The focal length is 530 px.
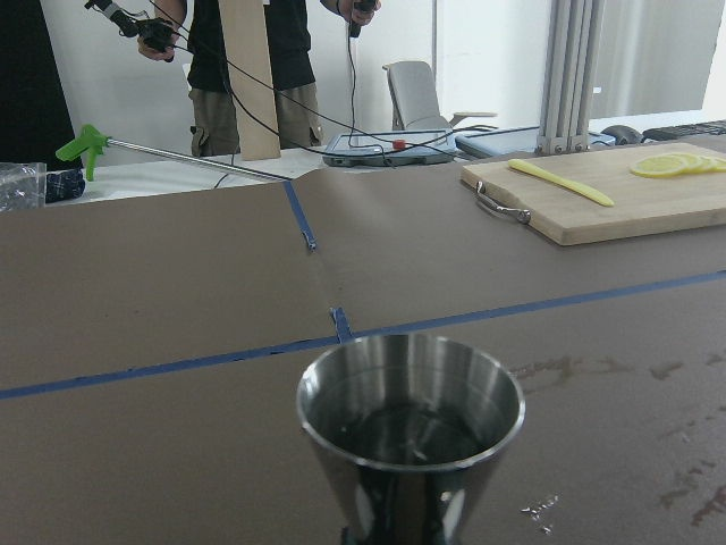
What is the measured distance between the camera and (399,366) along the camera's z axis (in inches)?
7.79

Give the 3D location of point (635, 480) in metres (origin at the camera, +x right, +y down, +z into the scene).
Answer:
(0.121, 0.091, 0.234)

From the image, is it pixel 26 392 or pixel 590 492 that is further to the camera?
pixel 26 392

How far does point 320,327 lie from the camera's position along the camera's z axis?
0.365 m

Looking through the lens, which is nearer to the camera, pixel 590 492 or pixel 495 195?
pixel 590 492

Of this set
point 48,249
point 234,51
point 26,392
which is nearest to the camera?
point 26,392

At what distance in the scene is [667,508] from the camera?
220mm

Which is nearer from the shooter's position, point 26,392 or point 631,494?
point 631,494

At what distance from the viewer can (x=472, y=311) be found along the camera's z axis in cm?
37.4

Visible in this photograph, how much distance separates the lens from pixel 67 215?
61.8cm

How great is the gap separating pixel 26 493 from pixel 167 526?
0.076 metres

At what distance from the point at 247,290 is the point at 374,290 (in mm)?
101

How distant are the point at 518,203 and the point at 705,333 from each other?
0.236 metres

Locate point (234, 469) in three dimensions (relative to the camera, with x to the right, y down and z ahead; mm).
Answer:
(-62, 92, 252)

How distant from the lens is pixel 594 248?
1.517ft

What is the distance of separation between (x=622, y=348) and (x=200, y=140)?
1.502 metres

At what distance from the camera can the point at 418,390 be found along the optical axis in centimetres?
19.7

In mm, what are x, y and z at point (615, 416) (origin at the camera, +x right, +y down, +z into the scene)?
(130, 72, 271)

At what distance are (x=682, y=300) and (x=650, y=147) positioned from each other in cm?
41.2

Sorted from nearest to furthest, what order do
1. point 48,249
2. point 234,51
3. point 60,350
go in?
point 60,350
point 48,249
point 234,51

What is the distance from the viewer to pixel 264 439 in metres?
0.268

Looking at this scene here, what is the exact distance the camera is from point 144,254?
19.53 inches

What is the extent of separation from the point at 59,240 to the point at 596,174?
1.925 ft
